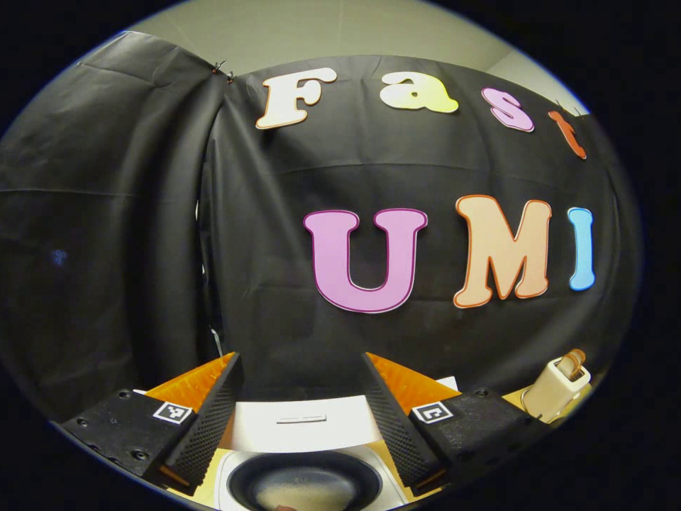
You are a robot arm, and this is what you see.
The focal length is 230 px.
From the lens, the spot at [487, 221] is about 46.0 centimeters away.
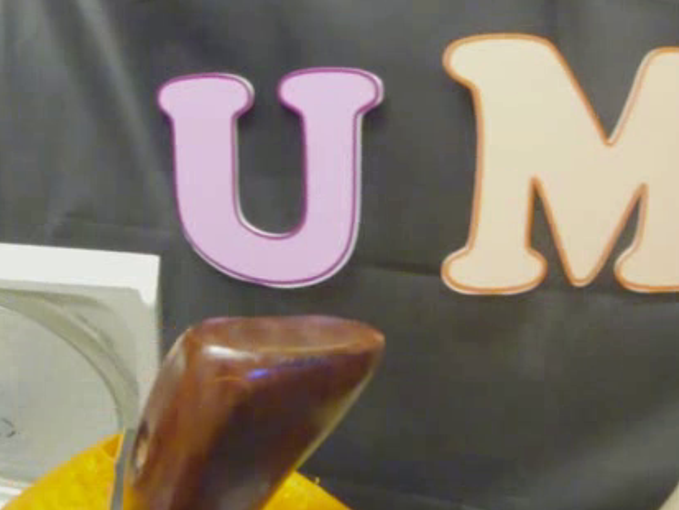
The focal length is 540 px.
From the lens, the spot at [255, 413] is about 6.9 centimeters away.
